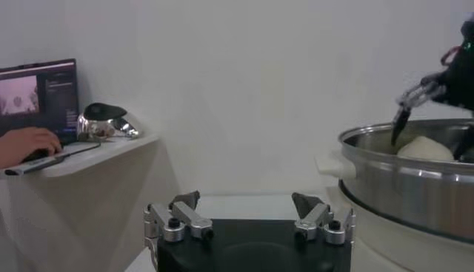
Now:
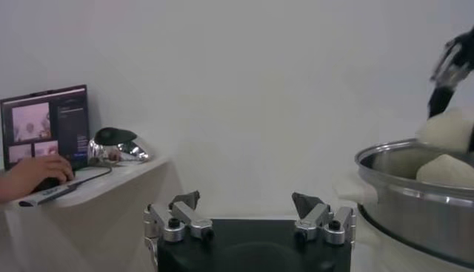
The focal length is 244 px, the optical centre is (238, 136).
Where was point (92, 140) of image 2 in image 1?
[81, 116]
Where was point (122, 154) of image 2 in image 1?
[112, 130]
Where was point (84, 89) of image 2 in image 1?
[73, 63]
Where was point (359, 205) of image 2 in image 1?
[339, 180]
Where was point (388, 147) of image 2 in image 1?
[371, 129]
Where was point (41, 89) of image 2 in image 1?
[27, 61]
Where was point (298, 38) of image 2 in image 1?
[293, 18]
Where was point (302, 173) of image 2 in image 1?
[291, 154]
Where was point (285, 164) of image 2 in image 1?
[274, 145]
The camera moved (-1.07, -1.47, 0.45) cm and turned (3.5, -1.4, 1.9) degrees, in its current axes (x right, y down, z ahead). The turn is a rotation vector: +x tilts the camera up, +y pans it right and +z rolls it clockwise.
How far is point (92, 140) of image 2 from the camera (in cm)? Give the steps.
Same point in image 1: (81, 116)
Lens distortion: small
With the camera's turn undone = (81, 116) rotated by (-3.5, 1.4, -1.9) degrees = (89, 136)
Shift in y = 136 - 140 = -4 px, too small to triangulate
Estimated depth ≈ 71.9 cm
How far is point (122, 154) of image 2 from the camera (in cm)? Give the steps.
Same point in image 1: (112, 130)
Lens distortion: small
With the camera's turn undone = (112, 130) rotated by (-3.5, 1.4, -1.9) degrees = (119, 149)
Shift in y = 149 - 154 = -5 px, too small to triangulate
Estimated depth ≈ 68.9 cm
